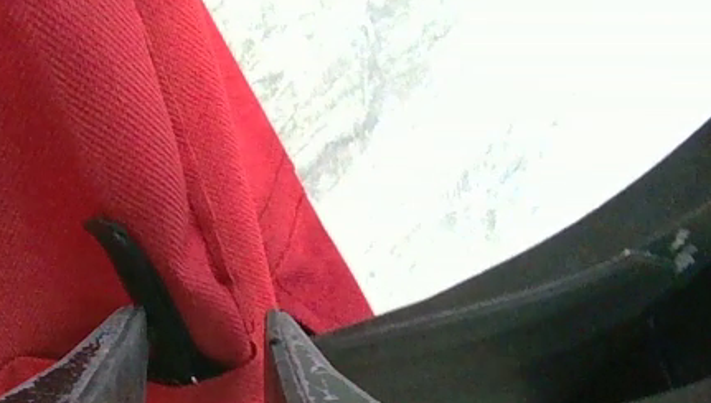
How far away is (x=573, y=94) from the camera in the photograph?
1.521 feet

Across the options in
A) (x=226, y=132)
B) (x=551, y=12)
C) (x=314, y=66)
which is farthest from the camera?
(x=551, y=12)

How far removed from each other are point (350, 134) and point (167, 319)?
0.199 m

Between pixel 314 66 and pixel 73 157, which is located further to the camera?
pixel 314 66

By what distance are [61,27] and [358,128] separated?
0.732ft

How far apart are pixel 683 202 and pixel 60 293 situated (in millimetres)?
136

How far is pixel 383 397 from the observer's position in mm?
188

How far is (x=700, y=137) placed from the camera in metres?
0.165

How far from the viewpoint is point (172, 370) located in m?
0.156

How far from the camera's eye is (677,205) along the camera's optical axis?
6.35 inches

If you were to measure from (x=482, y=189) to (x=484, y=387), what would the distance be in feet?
0.743

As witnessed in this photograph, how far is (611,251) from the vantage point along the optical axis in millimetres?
166

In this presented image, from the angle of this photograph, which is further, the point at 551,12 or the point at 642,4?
the point at 642,4

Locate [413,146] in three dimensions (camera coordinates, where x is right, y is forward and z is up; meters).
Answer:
(0.027, 0.365, 0.027)

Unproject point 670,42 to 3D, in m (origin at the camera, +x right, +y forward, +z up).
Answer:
(0.217, 0.550, 0.111)

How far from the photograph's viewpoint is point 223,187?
15.2cm

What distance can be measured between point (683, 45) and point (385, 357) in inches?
18.06

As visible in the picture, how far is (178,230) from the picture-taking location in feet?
0.468

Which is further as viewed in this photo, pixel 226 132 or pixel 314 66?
pixel 314 66

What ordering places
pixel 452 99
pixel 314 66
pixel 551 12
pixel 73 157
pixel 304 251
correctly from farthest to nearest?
1. pixel 551 12
2. pixel 452 99
3. pixel 314 66
4. pixel 304 251
5. pixel 73 157

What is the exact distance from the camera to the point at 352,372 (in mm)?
181

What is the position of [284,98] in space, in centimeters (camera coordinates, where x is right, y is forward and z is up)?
(-3.1, 30.9, 4.4)

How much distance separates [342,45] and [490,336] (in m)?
0.191
